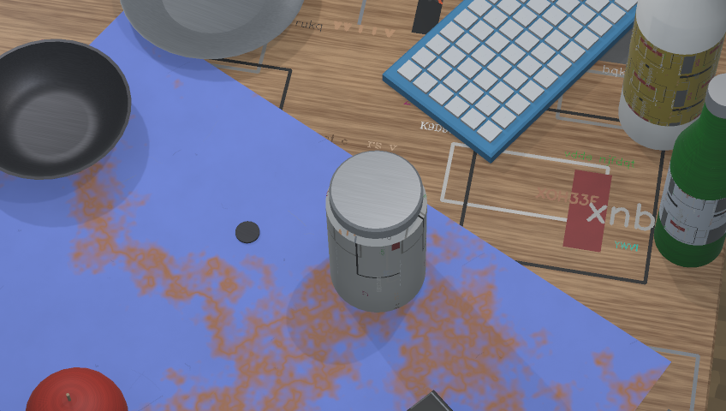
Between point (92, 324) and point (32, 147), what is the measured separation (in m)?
0.184

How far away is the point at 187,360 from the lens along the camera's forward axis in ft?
5.305

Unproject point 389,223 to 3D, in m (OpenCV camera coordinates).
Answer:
(0.021, 0.014, 1.516)

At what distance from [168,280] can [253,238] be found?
3.23 inches

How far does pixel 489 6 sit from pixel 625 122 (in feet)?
0.557

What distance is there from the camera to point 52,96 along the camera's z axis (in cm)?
174.5

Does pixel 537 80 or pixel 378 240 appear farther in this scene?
pixel 537 80

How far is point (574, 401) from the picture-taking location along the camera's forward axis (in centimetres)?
159.3

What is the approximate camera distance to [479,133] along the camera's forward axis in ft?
5.587

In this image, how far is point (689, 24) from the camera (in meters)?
1.547

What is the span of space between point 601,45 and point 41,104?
0.507 metres

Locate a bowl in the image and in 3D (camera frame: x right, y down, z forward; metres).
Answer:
(59, 108), at (-0.272, -0.087, 1.739)

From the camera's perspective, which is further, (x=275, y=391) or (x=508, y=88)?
(x=508, y=88)

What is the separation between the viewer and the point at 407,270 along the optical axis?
1582mm

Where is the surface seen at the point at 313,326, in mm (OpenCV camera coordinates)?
(-41, 102, 1631)

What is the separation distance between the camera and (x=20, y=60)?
5.718 ft

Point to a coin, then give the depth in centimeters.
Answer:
[247,232], 167.4 centimeters

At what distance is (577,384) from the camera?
1.600m

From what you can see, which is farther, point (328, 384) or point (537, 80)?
point (537, 80)
